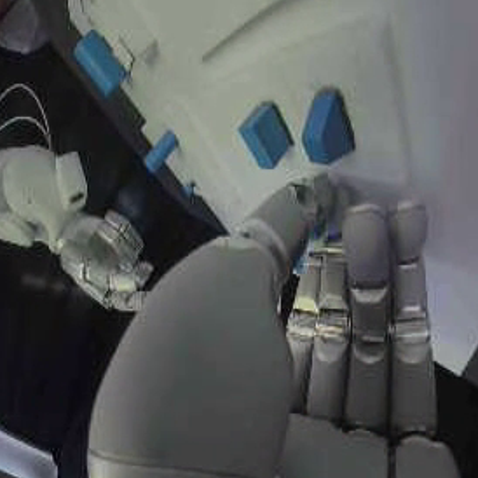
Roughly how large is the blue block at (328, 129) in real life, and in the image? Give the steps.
True size: about 2.2 cm
Edges: (328, 89), (328, 163)
Apparent size = 163 - 89 = 74 px
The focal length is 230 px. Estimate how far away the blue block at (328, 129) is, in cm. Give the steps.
Distance from the camera = focal length * true size / apparent size = 230 * 2.2 / 74 = 6.8 cm
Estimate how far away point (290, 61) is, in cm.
7.6
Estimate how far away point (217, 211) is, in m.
0.37
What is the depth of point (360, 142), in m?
0.08
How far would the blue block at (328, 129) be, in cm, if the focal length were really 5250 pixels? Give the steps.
Distance from the camera = focal length * true size / apparent size = 5250 * 2.2 / 74 = 156.1 cm
